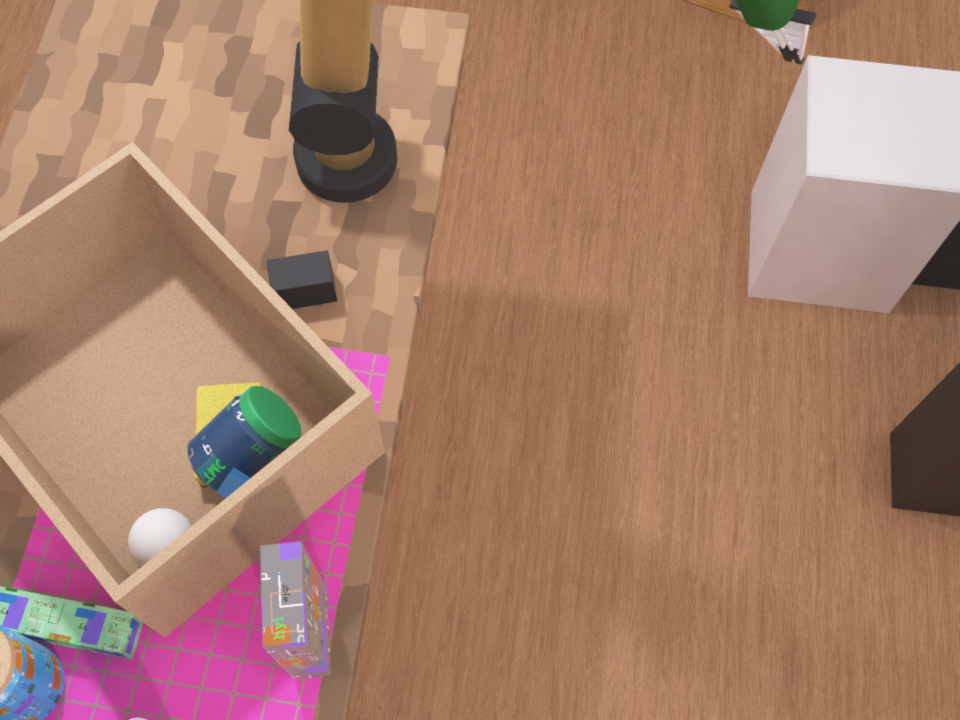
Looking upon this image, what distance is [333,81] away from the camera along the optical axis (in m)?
1.180

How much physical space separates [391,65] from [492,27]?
1.194 metres

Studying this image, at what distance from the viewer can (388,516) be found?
2072 mm

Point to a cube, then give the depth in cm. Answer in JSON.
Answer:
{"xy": [232, 482], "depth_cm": 107.3}

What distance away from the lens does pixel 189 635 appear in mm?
1135

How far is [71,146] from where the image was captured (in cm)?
138.7

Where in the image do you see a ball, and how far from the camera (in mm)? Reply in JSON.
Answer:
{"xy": [155, 533], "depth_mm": 1108}

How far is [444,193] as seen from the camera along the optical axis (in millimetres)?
2371

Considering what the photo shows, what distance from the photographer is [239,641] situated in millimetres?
1132

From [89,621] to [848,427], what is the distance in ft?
5.040

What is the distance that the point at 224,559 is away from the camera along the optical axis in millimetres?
1097

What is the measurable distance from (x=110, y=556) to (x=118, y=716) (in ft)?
0.522

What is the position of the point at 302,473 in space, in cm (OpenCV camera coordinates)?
(-17.6, 11.2, 108.3)

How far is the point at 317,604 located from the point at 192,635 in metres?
0.166

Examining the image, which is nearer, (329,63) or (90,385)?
(329,63)

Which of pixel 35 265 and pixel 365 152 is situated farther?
pixel 365 152

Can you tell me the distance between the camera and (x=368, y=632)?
1982 millimetres

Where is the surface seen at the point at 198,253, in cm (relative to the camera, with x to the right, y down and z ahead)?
(-32.3, -12.2, 125.7)
